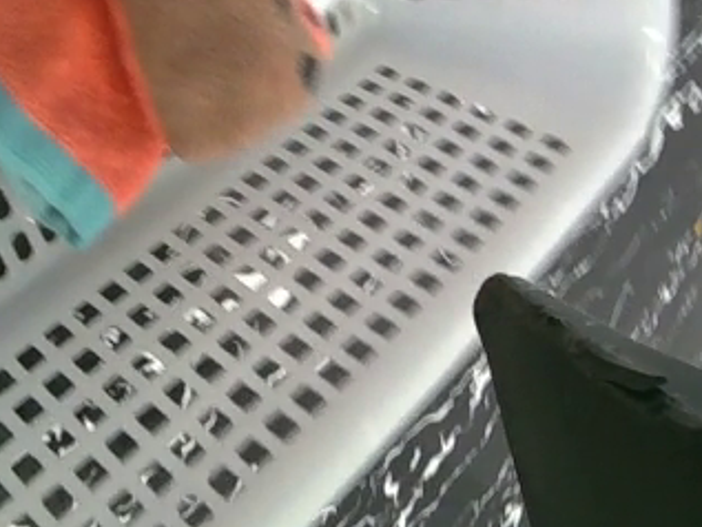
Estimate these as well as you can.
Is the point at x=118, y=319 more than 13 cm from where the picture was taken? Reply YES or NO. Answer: YES.
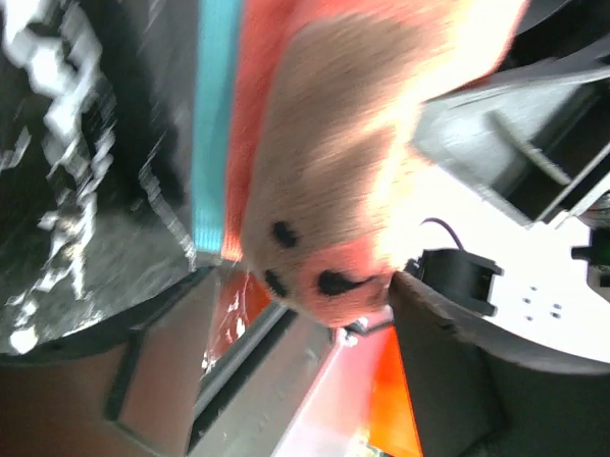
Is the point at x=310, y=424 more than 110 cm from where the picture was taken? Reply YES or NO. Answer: NO.
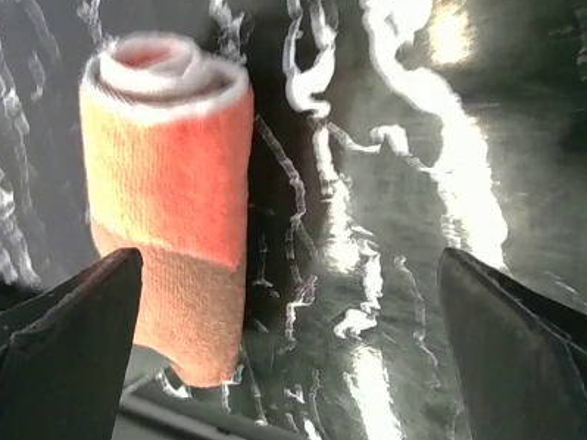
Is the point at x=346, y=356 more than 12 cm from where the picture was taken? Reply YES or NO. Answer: YES.
